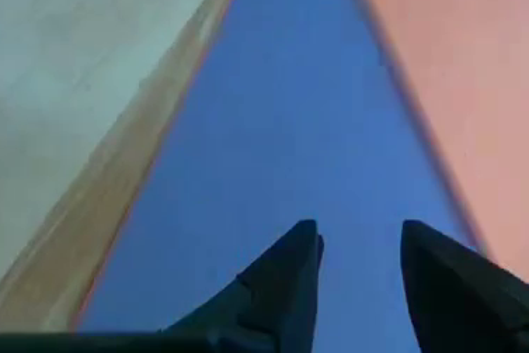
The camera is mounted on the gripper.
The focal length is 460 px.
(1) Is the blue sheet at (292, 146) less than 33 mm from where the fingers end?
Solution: No.
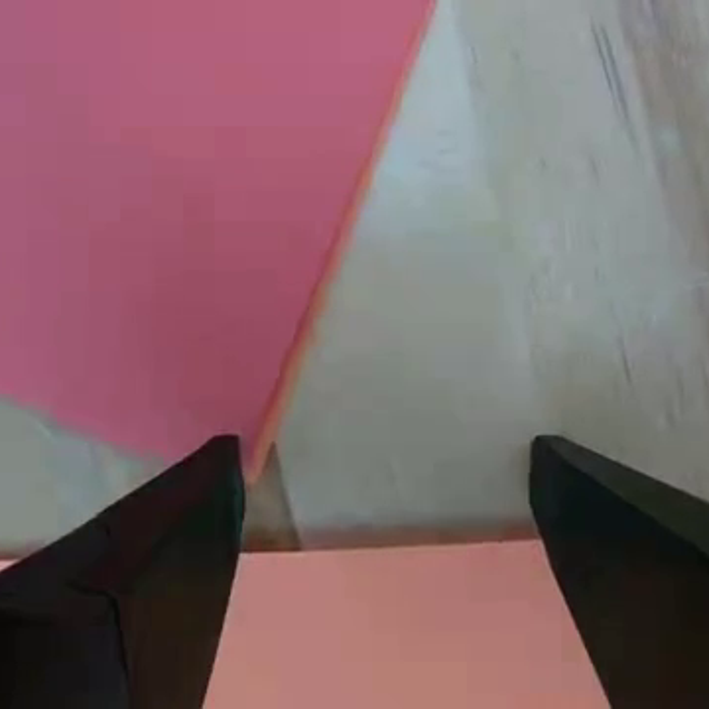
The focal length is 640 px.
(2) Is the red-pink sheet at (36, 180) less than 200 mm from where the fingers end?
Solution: Yes.
